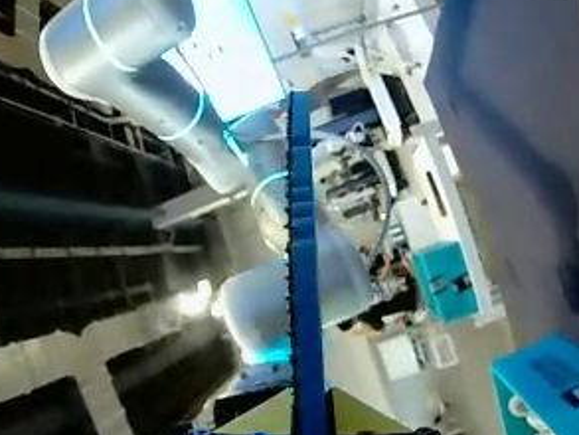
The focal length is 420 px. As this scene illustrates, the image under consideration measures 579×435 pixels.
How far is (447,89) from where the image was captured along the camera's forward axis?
846 mm

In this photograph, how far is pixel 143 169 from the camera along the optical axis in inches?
252.09

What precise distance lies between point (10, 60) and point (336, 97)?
398.3 centimetres

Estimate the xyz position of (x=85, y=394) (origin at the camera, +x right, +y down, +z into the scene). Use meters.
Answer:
(-2.363, 1.991, 4.081)

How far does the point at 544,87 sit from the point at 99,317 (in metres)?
5.223

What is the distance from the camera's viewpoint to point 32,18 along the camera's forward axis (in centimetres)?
444.3

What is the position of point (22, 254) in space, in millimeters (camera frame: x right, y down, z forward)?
(-2913, 370, 3877)

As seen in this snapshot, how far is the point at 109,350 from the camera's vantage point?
468.4 cm

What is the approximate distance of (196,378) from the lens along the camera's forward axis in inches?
237.10

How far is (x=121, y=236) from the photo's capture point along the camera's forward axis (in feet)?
17.972

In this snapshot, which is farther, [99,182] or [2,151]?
[99,182]

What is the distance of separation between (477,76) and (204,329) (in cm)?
659.9

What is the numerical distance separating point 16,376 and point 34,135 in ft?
9.240

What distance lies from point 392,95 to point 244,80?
245.4 cm

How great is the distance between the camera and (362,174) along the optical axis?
5.836m

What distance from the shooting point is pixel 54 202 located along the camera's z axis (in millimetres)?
4508

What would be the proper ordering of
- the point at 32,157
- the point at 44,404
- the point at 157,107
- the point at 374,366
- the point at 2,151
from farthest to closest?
the point at 374,366, the point at 32,157, the point at 2,151, the point at 44,404, the point at 157,107

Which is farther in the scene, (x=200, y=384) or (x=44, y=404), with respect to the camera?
(x=200, y=384)

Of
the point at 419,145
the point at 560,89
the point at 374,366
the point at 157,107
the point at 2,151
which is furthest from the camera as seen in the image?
the point at 374,366

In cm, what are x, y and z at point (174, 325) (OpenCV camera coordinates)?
(-174.0, 160.7, 599.6)

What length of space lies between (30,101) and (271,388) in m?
5.377

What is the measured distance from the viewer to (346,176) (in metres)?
5.919

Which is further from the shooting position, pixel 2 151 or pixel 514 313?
pixel 2 151
